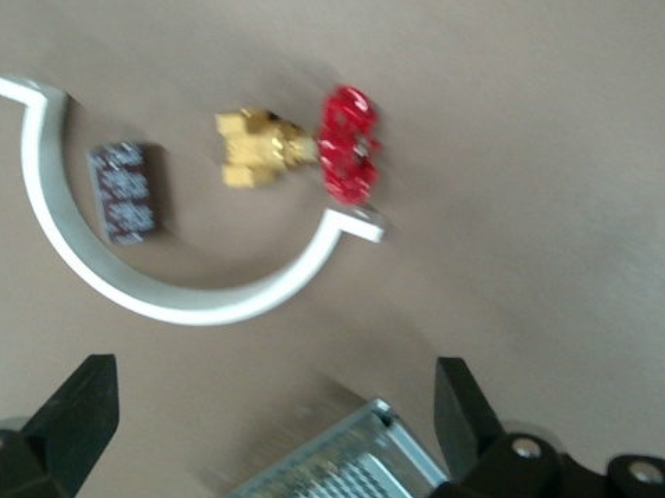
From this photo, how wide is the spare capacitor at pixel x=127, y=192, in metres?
0.026 m
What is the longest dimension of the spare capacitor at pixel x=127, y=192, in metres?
0.049 m
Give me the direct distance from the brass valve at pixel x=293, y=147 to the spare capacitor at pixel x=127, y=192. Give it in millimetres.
84 mm
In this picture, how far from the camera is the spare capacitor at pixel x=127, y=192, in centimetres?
25.8 cm
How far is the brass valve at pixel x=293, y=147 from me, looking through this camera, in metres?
0.242 m
